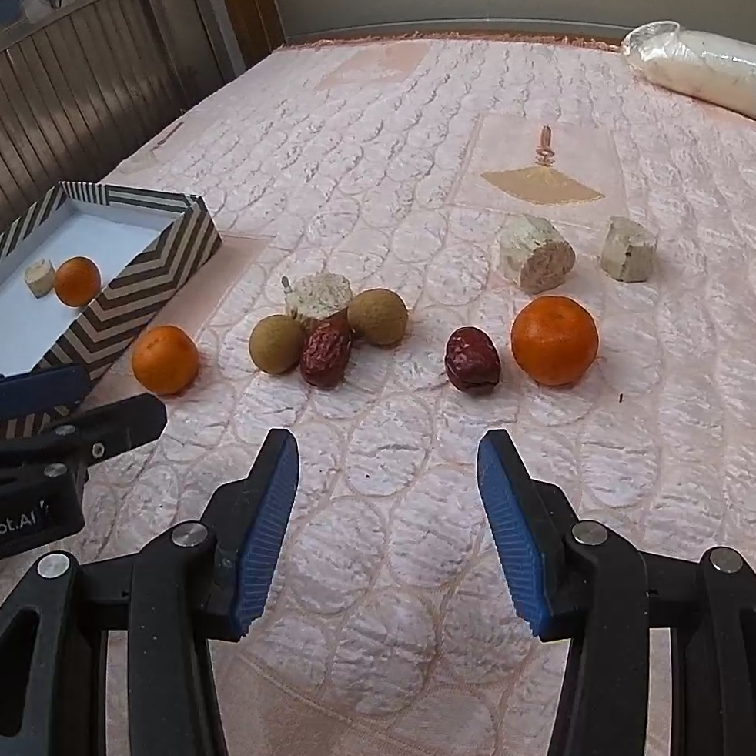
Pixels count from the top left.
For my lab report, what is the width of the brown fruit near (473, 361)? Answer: 2.1 centimetres.
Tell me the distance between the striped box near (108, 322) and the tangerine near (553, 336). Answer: 21.2 centimetres.
